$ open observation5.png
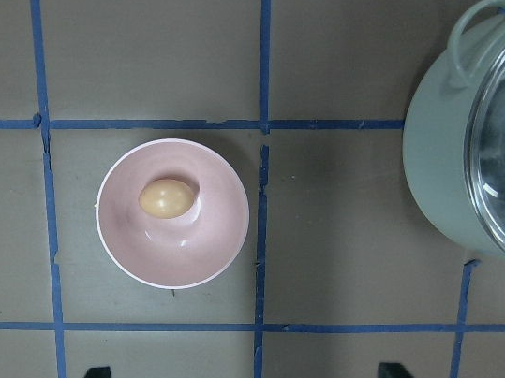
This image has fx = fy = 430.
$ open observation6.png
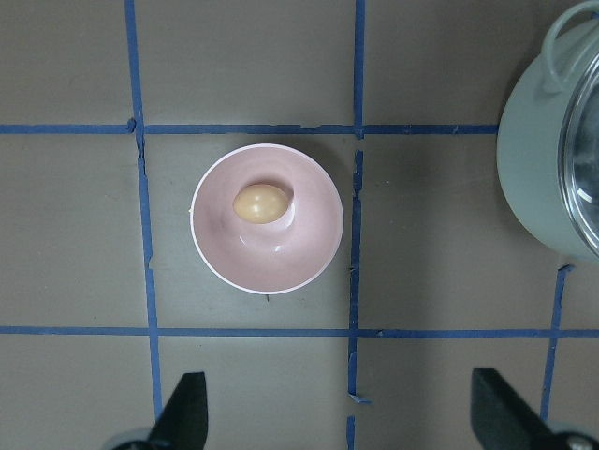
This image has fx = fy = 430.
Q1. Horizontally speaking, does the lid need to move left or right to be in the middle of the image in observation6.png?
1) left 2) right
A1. 1) left

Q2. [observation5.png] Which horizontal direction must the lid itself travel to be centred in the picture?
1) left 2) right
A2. 1) left

